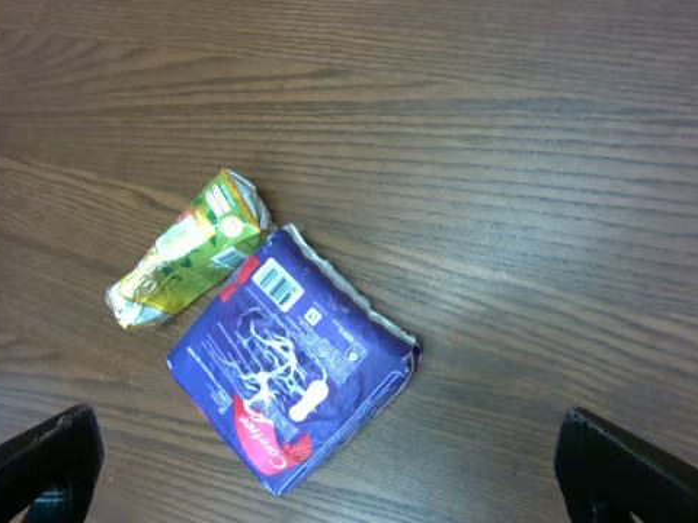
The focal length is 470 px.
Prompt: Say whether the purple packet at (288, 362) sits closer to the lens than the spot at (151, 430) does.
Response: Yes

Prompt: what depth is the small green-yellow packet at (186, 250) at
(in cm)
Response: Depth: 31.3 centimeters.

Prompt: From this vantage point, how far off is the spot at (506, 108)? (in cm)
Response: It's about 32.1 centimeters away.

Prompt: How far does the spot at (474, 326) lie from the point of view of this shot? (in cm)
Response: About 31.7 centimeters.

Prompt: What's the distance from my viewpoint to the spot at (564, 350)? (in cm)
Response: 30.2 centimeters from the camera.

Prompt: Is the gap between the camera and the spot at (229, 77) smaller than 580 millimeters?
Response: Yes

